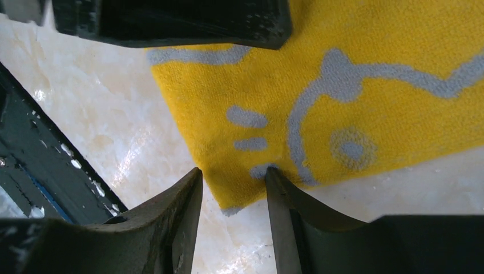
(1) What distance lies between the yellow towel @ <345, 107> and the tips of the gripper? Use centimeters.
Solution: 7.1
